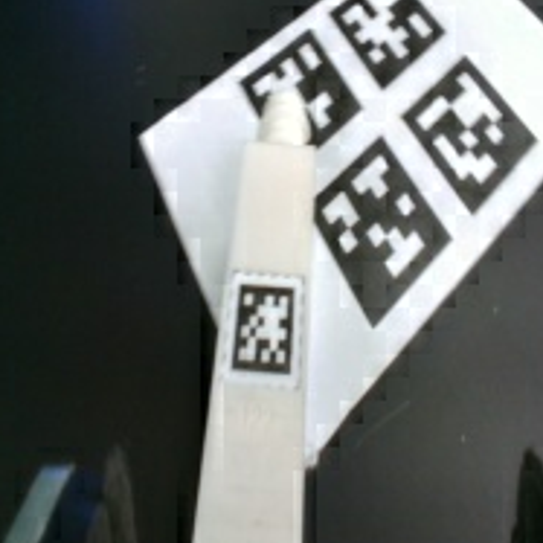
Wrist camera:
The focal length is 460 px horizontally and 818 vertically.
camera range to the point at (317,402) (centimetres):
17.8
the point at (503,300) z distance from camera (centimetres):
19.0
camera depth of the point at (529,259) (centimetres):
19.7
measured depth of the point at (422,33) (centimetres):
25.6
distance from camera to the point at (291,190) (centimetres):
17.7
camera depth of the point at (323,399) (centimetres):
17.8
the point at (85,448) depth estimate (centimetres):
17.7
